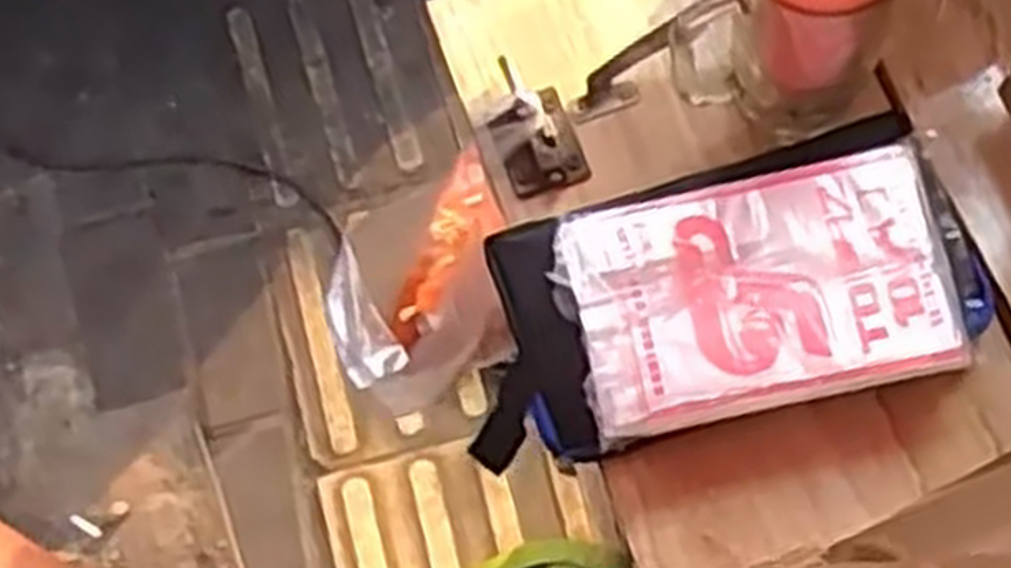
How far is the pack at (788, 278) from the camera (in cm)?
57.8
